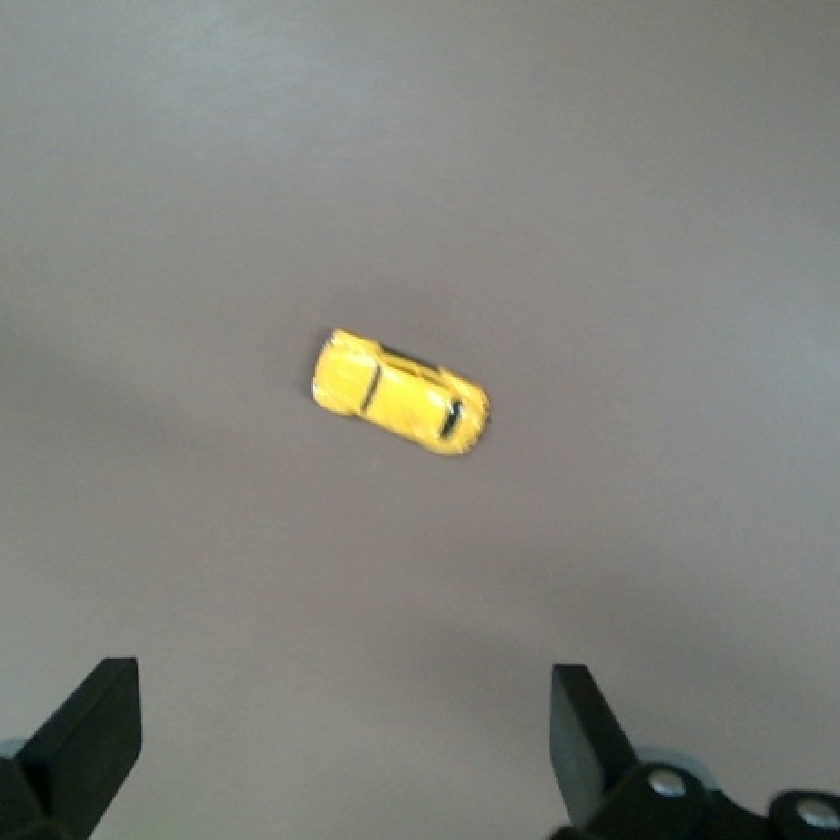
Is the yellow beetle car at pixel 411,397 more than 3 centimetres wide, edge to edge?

yes

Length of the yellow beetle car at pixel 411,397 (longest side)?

about 10.6 centimetres

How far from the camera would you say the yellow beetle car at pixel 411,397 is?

about 40.3 centimetres

